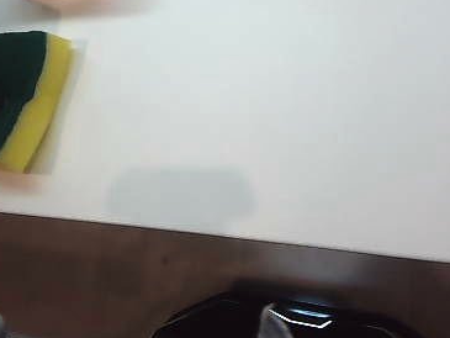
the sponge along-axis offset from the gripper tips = 0.303 metres.
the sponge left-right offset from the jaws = 0.117 metres left.
